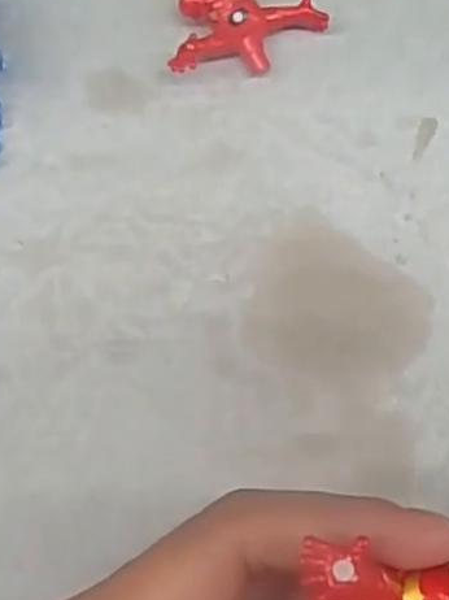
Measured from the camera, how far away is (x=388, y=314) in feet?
0.76

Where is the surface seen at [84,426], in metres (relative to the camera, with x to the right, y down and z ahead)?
(-0.040, 0.036, 0.230)

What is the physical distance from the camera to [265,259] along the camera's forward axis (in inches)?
9.29

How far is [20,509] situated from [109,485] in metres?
0.03

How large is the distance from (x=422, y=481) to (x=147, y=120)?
5.39 inches

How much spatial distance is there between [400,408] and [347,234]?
54mm

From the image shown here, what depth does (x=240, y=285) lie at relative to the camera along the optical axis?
0.771ft

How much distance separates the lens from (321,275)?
23.4 centimetres

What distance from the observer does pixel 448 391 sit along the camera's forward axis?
229mm

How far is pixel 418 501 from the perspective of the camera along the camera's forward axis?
22.2 centimetres

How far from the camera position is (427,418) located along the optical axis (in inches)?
8.98

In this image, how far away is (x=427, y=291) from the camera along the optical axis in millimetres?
234

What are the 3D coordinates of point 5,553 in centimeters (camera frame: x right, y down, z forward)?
(-6.1, 7.0, 22.7)

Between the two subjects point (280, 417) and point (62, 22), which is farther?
point (62, 22)

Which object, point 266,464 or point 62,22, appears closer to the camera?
point 266,464

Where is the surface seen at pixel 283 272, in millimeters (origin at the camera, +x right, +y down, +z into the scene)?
(18, -8, 235)

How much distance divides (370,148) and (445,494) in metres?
0.10

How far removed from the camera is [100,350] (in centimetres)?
23.4

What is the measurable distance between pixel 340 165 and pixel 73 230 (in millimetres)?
84
